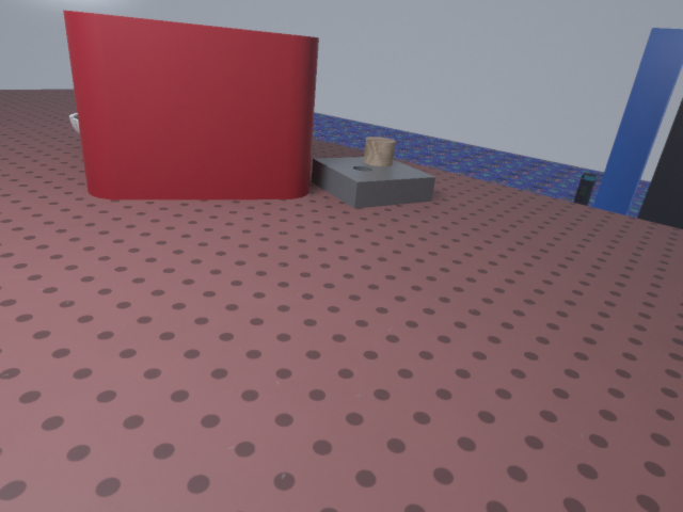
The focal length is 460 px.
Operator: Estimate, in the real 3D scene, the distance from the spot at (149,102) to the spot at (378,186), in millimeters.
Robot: 252mm
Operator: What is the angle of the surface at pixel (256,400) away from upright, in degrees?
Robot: 90°
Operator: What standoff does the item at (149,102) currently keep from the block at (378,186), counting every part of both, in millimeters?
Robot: 13mm
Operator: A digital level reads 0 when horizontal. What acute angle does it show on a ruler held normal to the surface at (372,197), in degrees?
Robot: 0°
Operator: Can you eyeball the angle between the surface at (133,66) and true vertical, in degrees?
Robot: 0°
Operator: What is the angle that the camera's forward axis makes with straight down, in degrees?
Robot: 66°
